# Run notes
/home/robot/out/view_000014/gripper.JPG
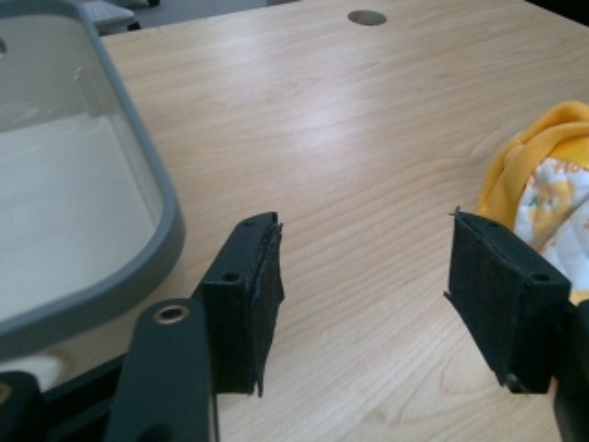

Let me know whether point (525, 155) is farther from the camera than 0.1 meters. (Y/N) Y
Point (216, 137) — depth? 0.327 meters
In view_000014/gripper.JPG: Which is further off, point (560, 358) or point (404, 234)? Point (404, 234)
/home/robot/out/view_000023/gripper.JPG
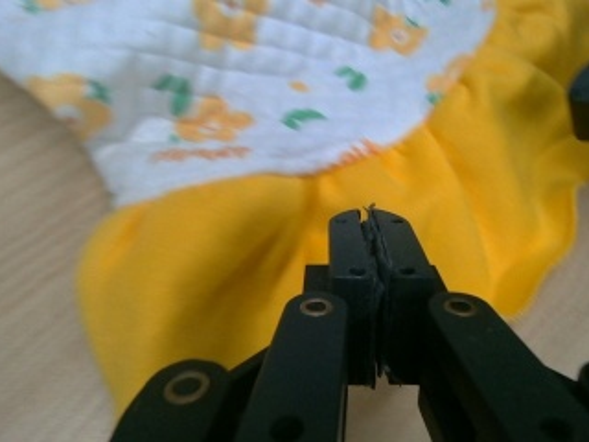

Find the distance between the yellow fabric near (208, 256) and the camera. 0.108 meters
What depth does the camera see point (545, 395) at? 0.048 meters
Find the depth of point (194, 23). 0.143 meters
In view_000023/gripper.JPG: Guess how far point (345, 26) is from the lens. 0.165 meters
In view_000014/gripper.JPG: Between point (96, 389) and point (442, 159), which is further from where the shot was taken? Point (442, 159)
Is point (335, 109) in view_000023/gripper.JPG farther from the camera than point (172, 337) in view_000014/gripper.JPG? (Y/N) Y
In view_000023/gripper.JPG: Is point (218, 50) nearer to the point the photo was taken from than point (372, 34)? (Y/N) Y
